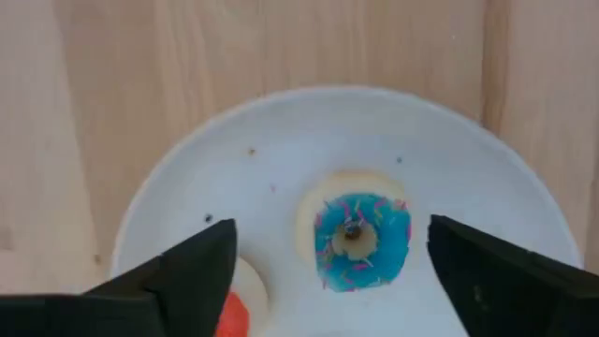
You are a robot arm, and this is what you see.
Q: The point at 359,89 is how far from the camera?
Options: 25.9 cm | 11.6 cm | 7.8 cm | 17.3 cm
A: 11.6 cm
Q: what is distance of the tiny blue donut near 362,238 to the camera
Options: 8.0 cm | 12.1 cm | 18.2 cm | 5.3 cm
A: 12.1 cm
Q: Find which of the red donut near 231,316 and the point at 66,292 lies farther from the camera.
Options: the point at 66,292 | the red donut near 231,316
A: the point at 66,292
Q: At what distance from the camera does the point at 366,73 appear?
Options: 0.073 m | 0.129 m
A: 0.129 m
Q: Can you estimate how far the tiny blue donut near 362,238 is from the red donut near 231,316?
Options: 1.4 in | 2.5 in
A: 2.5 in
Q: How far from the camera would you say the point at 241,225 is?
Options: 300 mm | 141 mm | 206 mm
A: 141 mm
